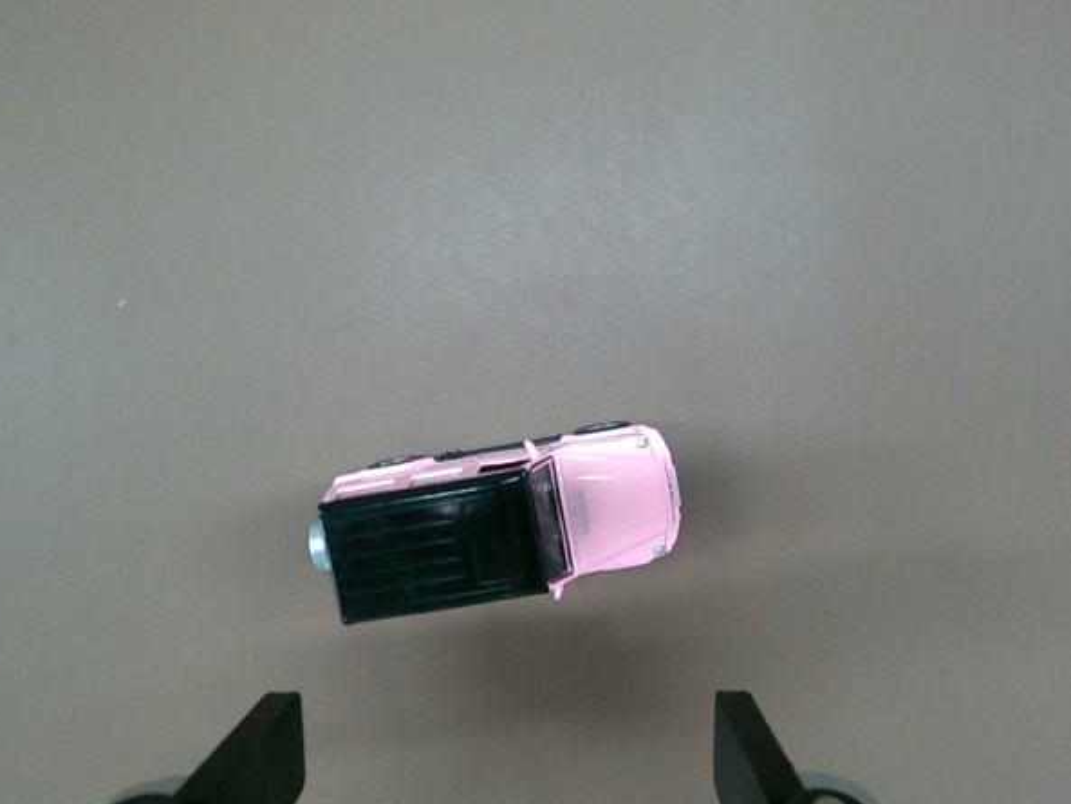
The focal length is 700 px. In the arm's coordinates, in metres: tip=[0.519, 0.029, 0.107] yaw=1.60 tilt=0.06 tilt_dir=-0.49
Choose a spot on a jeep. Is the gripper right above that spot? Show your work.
Jeep: at (495, 526)
Going straight down, the gripper lands at: (530, 598)
Error right in the image ≈ -0.010 m
Error up in the image ≈ 0.025 m
Image right, in the arm's axes = (cos(yaw), sin(yaw)) = (cos(1.60), sin(1.60)) = (-0.029, 1.000)
Image up, in the arm's axes = (-sin(yaw), cos(yaw)) = (-1.000, -0.029)
Move = error right × image right + error up × image up = -0.010 × (-0.029, 1.000) + 0.025 × (-1.000, -0.029) = (-0.025, -0.011) m
New position = tip + move = (0.519, 0.029) + (-0.025, -0.011) = (0.494, 0.018) m
Distance to move = √((-0.025)² + (-0.011)²) = 0.027 m
Lined up (within 0.02 m)? 0.027 ≥ 0.02, so no
